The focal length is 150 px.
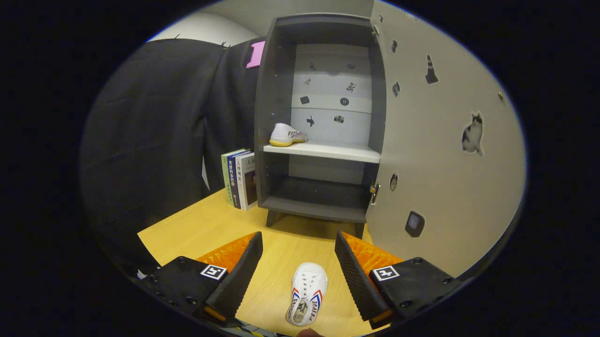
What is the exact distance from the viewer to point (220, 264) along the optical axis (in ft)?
0.26

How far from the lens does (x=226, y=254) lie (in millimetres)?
93
